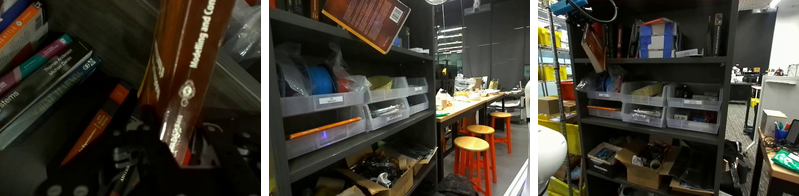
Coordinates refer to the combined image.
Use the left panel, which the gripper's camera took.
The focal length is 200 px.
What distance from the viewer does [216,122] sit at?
40.0 centimetres

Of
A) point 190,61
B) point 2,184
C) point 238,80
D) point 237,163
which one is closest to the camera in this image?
point 237,163

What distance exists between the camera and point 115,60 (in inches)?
14.93

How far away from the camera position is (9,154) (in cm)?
44.5

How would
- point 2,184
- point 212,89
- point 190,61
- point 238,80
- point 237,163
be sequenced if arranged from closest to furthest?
point 237,163 → point 190,61 → point 238,80 → point 212,89 → point 2,184

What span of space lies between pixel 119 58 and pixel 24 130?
0.656 ft

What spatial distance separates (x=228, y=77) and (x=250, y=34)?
15.6cm

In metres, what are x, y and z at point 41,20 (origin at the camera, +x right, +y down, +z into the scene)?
(-0.152, -0.133, 0.344)

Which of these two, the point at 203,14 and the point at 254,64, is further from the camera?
the point at 254,64

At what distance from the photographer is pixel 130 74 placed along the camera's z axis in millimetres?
401

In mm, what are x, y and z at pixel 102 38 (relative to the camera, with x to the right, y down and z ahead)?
(-47, -102, 339)

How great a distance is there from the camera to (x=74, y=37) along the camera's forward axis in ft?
1.238

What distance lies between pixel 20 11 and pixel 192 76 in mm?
300

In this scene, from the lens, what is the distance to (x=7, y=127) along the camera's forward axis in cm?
31.1

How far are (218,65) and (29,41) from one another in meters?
0.312

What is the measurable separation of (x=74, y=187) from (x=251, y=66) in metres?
0.398

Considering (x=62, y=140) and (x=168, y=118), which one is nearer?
(x=168, y=118)

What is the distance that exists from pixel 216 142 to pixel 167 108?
1.39 inches

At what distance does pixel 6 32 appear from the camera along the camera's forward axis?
0.291 m

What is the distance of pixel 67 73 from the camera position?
35.6cm

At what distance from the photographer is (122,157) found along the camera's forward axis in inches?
4.62

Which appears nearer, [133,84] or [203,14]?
[203,14]

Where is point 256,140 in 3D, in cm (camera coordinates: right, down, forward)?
(7.2, 2.4, 11.4)
